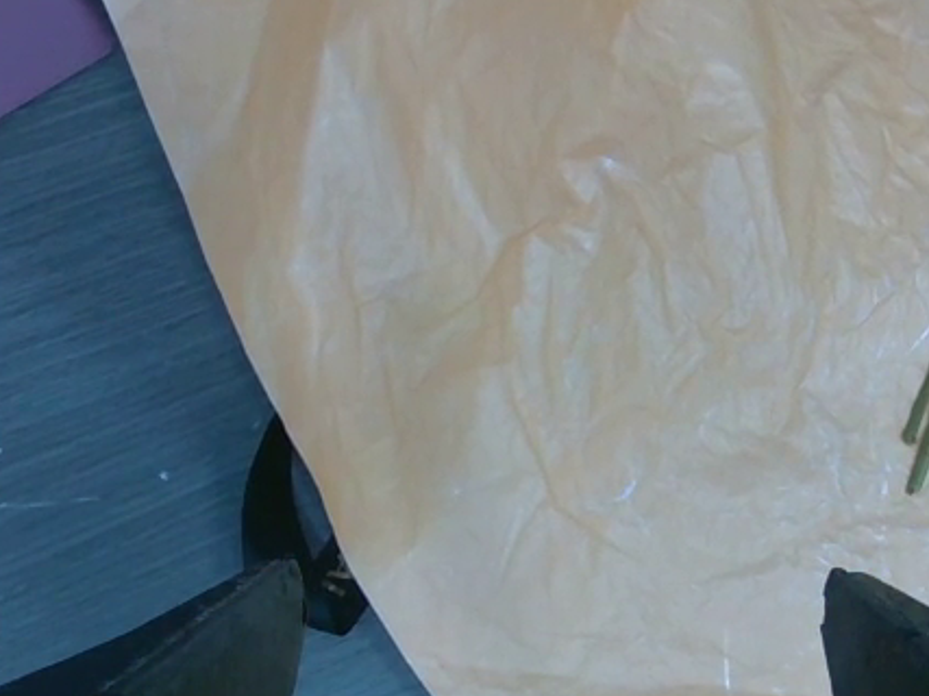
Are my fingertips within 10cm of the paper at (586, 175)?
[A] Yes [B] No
B
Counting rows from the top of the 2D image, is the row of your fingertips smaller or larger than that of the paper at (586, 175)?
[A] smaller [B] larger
B
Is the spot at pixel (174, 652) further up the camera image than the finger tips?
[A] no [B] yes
A
